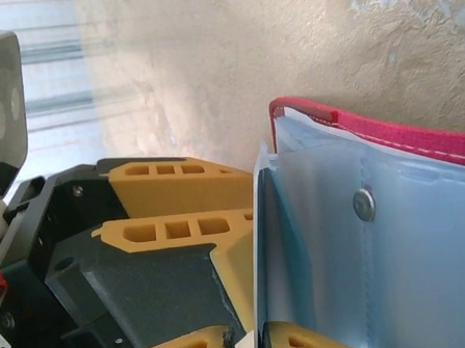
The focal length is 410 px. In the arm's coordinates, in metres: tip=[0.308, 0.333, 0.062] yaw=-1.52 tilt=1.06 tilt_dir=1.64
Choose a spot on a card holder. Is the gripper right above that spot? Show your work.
Card holder: at (457, 261)
Spot straight below the gripper: (354, 296)
Offset right in the image ≈ 0.026 m
Offset up in the image ≈ 0.030 m
Image right, in the arm's axes = (cos(yaw), sin(yaw)) = (cos(-1.52), sin(-1.52)) = (0.051, -0.999)
Image up, in the arm's axes = (-sin(yaw), cos(yaw)) = (0.999, 0.051)
Move = offset right * image right + offset up * image up = 0.026 * (0.051, -0.999) + 0.030 * (0.999, 0.051) = (0.031, -0.024) m
New position = tip + move = (0.308, 0.333) + (0.031, -0.024) = (0.339, 0.309) m
Length of the move = sqrt(0.031^2 + (-0.024)^2) = 0.039 m
Lined up (within 0.02 m)? 0.039 >= 0.02, so no
